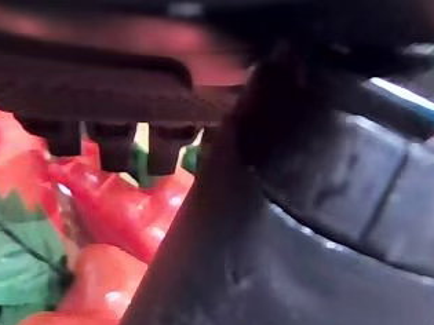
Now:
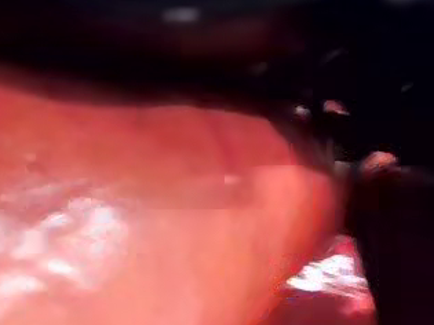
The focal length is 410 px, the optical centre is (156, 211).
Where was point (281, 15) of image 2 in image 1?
on the gripper
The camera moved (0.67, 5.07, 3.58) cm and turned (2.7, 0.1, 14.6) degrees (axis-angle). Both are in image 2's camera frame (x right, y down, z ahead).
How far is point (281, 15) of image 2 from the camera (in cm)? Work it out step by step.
In image 1: it moves with the camera, so can't triangulate
Depth ≈ 5.0 cm
